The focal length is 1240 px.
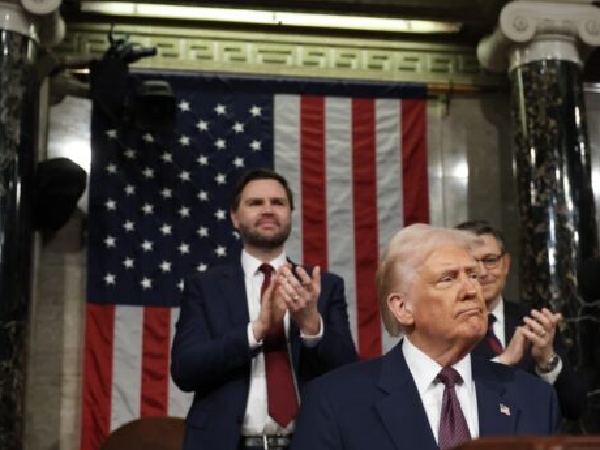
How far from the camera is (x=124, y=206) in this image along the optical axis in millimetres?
8062

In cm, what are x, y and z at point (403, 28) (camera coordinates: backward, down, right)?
(-873, -139, 73)

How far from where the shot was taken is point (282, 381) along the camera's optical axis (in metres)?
4.47

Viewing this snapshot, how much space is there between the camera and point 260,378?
4490 mm

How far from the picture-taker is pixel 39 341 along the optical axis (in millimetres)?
7894

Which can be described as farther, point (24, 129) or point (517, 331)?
point (24, 129)

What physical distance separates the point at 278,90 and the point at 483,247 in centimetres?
383

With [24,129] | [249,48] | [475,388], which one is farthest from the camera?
[249,48]

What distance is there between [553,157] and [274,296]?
3785 millimetres

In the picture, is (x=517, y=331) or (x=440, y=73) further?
(x=440, y=73)

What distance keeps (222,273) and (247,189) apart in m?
0.34

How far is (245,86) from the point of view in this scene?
27.5 feet

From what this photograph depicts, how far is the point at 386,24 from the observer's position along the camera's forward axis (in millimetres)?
8679

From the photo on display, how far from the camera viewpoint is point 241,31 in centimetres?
863

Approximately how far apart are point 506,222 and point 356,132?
1.22 meters

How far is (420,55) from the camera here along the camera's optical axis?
8816 millimetres

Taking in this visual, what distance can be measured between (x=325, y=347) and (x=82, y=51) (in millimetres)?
4599

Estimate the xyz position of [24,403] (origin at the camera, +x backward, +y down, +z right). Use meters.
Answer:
(-6.92, 0.99, -1.52)

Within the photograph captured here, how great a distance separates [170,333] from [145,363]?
242 millimetres

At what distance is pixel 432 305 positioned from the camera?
3.05 metres

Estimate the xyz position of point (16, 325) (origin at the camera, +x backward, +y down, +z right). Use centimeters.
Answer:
(-687, 55, -155)

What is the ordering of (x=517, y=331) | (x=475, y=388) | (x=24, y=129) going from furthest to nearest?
(x=24, y=129)
(x=517, y=331)
(x=475, y=388)
